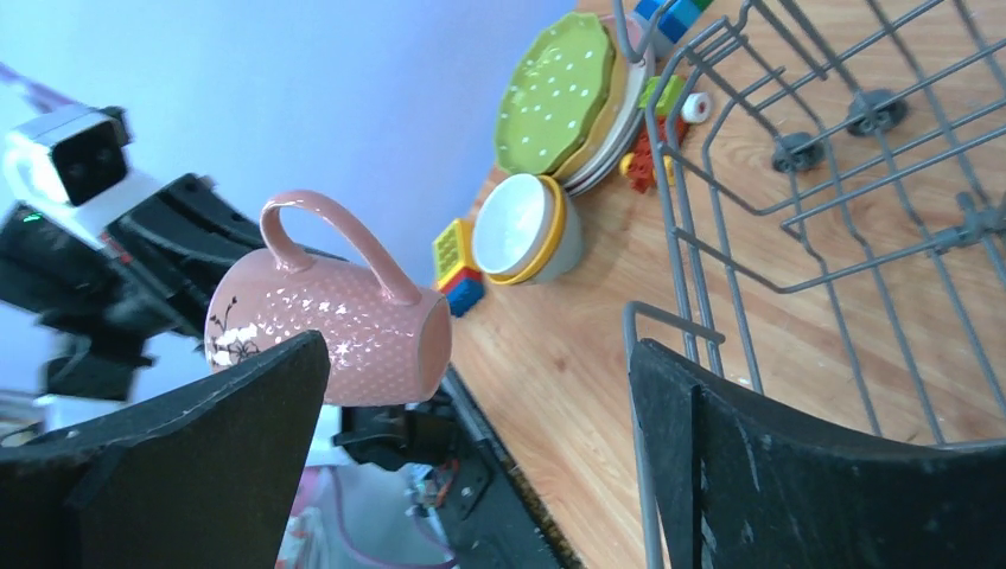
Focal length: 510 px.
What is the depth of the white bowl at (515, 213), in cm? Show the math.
Physical size ≈ 11.2 cm
Edge pixels: (487, 273), (536, 177)
Apparent size = √((536 − 487)² + (273 − 177)²) = 108 px
Distance from the camera = focal length × physical size / apparent size = 510 × 11.2 / 108 = 52.9 cm
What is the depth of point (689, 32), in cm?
54.0
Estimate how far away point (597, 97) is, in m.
0.500
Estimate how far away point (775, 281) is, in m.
0.386
